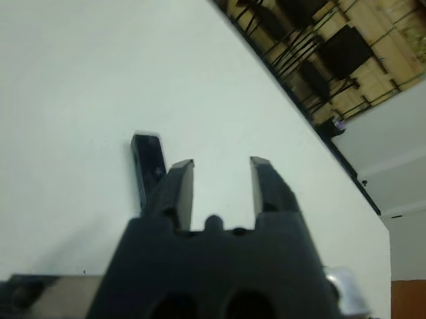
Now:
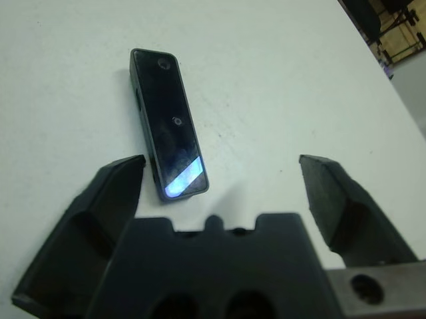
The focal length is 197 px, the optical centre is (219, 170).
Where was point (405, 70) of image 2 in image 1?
[353, 125]
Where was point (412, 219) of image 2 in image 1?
[334, 245]
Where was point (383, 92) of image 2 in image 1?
[307, 151]
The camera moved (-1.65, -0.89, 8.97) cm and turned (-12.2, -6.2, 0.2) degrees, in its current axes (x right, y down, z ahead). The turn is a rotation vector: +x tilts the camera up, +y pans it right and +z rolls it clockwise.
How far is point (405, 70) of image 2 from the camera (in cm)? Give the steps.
Same point in image 1: (353, 125)
Lens distortion: too large to triangulate
Estimated depth ~ 197.6 cm
